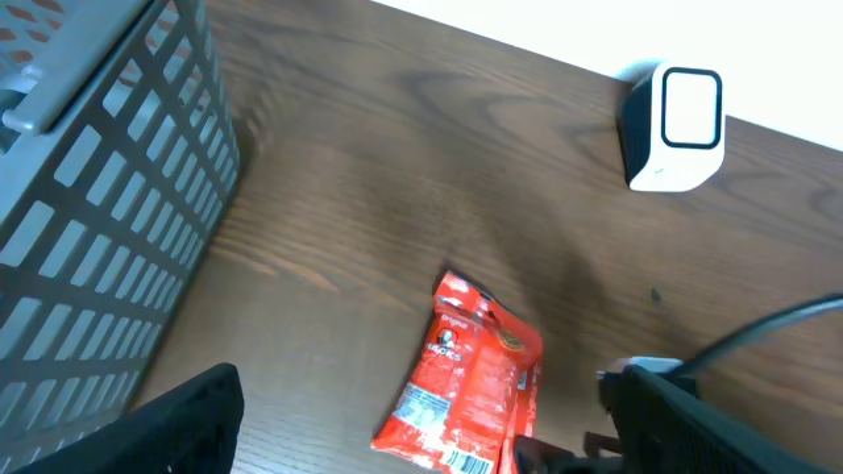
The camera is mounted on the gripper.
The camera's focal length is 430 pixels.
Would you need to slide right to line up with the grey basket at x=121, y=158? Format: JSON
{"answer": false}
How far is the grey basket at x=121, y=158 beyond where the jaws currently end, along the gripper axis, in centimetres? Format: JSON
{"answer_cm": 13.2}
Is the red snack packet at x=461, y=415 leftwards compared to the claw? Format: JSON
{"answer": false}
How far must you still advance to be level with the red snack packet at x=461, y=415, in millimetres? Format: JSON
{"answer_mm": 189}
